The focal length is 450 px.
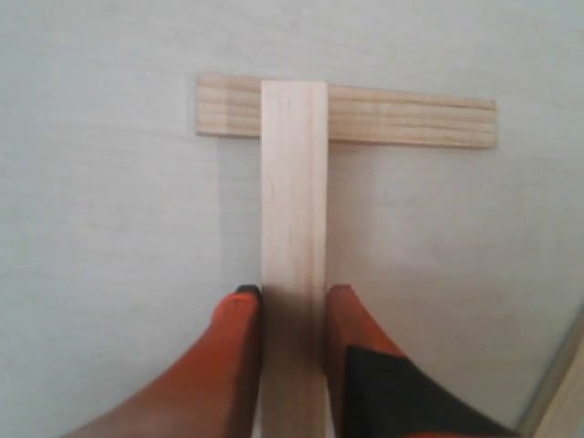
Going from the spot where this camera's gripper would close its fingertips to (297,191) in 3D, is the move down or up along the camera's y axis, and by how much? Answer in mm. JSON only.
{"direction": "up", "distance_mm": 34}

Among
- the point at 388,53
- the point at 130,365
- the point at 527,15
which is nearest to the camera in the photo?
the point at 130,365

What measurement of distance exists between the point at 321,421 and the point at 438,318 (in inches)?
4.56

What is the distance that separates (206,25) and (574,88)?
15.7cm

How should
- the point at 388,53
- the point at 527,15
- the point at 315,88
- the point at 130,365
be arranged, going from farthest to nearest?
the point at 527,15
the point at 388,53
the point at 130,365
the point at 315,88

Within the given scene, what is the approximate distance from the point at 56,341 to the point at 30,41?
0.081 m

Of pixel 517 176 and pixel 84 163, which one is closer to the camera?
pixel 84 163

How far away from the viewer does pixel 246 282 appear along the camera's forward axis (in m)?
0.141

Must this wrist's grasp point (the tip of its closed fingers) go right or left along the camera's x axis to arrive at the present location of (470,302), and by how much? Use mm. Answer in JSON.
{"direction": "right", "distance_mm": 67}

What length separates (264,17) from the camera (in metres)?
0.146

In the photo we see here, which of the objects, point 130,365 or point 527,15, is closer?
point 130,365

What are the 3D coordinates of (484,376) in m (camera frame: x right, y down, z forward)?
(0.074, 0.068, 0.173)

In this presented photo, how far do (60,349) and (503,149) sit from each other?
0.168 m

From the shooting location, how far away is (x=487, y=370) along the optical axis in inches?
6.84

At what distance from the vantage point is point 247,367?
78mm

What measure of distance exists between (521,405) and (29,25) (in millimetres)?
215

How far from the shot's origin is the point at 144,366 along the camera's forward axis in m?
0.130

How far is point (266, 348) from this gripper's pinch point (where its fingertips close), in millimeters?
36

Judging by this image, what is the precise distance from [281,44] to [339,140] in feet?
0.121

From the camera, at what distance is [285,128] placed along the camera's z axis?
4.27 inches

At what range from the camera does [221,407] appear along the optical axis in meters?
0.064

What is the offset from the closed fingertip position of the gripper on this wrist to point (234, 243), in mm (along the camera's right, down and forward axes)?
(-19, -18, 21)

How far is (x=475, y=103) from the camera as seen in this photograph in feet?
0.547

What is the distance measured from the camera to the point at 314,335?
3.53 inches

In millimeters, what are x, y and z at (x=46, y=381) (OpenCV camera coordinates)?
(-65, 49, 122)

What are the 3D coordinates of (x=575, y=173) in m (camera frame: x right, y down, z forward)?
(0.121, -0.011, 0.193)

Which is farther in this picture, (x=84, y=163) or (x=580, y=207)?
(x=580, y=207)
